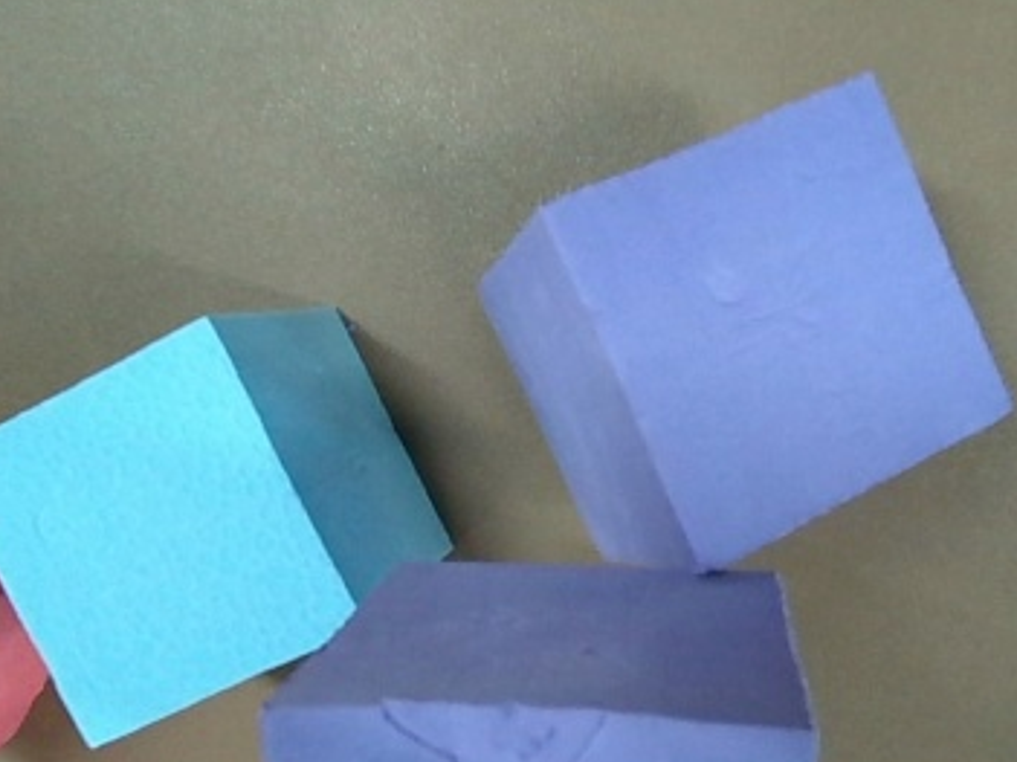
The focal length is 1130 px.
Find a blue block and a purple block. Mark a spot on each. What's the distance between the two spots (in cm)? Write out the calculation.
Blue block: pixel (181, 520), depth ≈ 19.4 cm
Purple block: pixel (743, 337), depth ≈ 16.8 cm
Gap in the image plane ≈ 9.9 cm
Depth gap = 19.4 - 16.8 = 2.6 cm
Distance = sqrt(gap in the image plane^2 + depth gap^2) = sqrt(9.9^2 + 2.6^2) = 10.2 cm
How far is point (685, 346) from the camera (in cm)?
16.6
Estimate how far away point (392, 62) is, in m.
0.236
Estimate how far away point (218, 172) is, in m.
0.243
